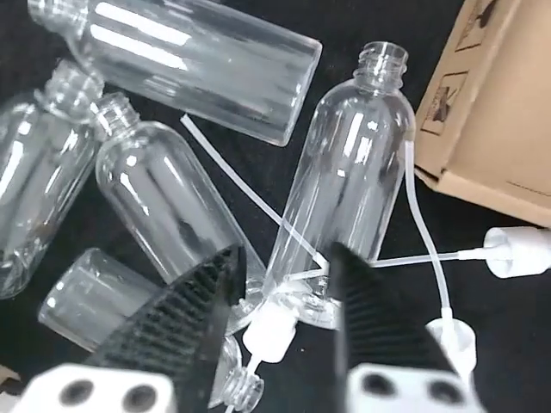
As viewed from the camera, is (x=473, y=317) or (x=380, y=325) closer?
(x=380, y=325)

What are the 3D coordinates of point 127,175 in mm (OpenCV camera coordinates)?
(-58, -11, 157)

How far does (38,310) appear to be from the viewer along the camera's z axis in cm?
22.1

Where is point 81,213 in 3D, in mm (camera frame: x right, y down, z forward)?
(-97, 6, 201)

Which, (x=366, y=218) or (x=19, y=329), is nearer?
(x=366, y=218)

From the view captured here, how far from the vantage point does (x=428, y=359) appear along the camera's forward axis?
0.271ft

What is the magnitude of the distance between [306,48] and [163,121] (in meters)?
0.074

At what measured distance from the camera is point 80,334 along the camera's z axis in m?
0.181

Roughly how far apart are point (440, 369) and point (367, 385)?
0.017 m

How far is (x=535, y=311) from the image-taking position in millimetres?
207

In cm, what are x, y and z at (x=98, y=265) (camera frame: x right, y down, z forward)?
(-8.3, 3.1, 19.0)

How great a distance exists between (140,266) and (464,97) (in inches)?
6.69

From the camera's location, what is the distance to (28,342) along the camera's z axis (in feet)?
0.747

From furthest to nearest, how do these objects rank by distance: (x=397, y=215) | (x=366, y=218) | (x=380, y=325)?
1. (x=397, y=215)
2. (x=366, y=218)
3. (x=380, y=325)

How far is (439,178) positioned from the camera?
13.1cm

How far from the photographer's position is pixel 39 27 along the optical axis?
175 millimetres

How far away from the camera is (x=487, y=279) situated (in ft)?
0.662

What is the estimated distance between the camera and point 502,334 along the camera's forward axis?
8.32 inches

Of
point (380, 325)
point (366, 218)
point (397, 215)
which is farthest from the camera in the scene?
point (397, 215)

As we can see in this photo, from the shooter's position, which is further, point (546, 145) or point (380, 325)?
point (546, 145)

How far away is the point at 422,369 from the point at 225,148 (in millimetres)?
134

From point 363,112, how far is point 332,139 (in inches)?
0.58
